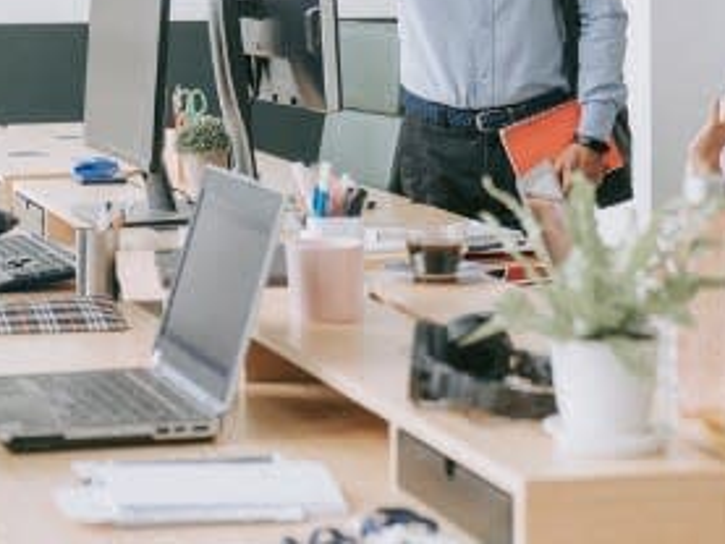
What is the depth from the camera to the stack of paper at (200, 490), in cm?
225.4
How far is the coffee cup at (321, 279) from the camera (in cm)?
287.3
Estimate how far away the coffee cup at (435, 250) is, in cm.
333.2
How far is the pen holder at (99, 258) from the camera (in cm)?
351.2
